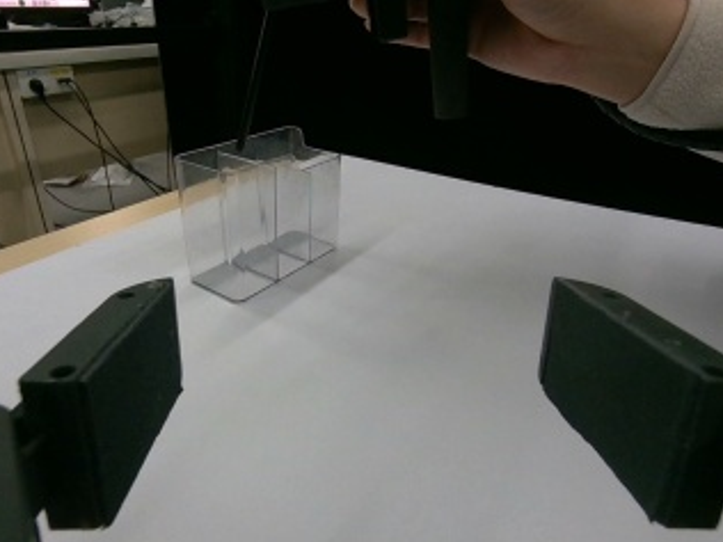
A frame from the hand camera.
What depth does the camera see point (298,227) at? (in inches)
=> 15.6in
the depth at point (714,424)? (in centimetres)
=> 7.1cm
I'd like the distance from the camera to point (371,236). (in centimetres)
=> 48.4cm
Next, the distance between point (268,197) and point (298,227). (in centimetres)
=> 4.9cm
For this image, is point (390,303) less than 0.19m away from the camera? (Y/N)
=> N
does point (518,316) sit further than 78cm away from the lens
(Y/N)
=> N
